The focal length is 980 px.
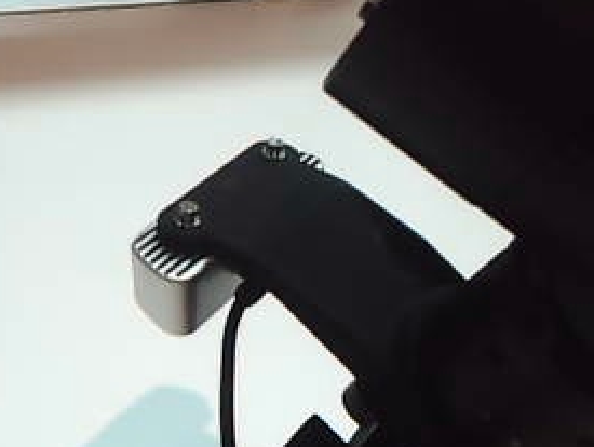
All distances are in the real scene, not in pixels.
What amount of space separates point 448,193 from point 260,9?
249mm

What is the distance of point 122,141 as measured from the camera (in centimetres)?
54.9

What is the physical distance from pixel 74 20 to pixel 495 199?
0.53 m

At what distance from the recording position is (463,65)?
0.18m

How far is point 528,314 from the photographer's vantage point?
0.705ft

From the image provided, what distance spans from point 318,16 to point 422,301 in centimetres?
53.5

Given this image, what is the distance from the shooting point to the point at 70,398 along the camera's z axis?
1.229 feet

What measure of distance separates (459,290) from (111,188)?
302 millimetres

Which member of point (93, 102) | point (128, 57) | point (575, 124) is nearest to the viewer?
point (575, 124)

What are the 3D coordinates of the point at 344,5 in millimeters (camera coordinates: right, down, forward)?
(35, -165, 784)

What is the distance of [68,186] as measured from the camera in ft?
1.64

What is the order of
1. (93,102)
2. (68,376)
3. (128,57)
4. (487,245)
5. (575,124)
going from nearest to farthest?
(575,124)
(68,376)
(487,245)
(93,102)
(128,57)

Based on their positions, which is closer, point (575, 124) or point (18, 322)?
point (575, 124)

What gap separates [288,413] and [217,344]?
0.157ft

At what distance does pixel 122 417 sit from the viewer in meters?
0.37

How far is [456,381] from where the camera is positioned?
0.755 feet

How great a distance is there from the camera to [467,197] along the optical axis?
0.20 m

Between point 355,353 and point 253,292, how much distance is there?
3.4cm

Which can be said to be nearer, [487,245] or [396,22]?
[396,22]

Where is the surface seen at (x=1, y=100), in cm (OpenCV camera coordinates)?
(-16.9, -7.1, 56.0)

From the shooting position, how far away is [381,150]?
0.60 metres

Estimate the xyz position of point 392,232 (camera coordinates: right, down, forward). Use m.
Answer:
(0.025, 0.003, 0.264)

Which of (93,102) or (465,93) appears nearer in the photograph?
(465,93)
